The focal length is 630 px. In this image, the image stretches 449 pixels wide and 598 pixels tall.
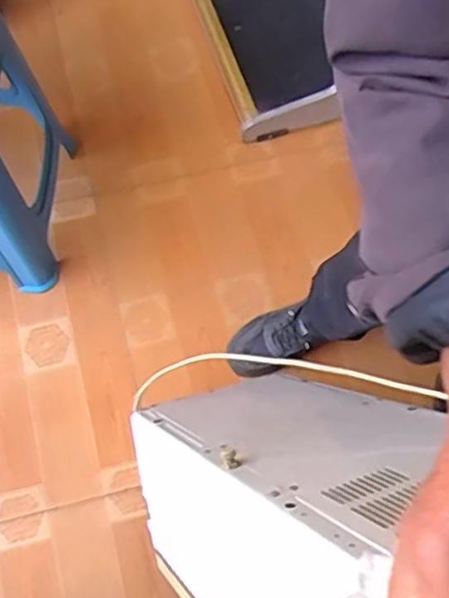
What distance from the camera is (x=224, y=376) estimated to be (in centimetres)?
119.7

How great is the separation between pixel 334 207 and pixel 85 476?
0.761m

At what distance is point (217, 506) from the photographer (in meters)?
0.735

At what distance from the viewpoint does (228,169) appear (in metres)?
1.409

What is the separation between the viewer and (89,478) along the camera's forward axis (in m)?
1.135

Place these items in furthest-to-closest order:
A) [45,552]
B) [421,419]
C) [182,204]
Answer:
1. [182,204]
2. [45,552]
3. [421,419]

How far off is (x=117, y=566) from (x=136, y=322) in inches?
17.60

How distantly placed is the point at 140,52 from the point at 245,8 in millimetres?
272

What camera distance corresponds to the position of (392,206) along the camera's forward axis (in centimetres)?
35.4

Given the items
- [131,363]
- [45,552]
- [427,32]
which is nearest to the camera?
[427,32]

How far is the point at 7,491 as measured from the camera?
1.111 meters

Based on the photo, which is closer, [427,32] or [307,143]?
[427,32]

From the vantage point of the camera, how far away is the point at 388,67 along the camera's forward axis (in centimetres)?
34.9

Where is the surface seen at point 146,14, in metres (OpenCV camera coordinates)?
(-0.191, -0.694, 1.525)

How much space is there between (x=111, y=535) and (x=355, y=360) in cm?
53.5

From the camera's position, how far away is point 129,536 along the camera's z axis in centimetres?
111.0

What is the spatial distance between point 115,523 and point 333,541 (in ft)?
2.297

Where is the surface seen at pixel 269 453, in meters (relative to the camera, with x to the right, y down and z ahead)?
(0.049, 0.173, 0.711)

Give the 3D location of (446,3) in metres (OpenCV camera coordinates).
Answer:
(0.107, -0.143, 0.313)

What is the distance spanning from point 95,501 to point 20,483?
14.0cm

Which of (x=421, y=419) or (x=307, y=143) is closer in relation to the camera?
(x=421, y=419)

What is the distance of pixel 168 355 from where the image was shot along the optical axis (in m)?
1.226

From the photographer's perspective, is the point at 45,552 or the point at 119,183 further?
the point at 119,183
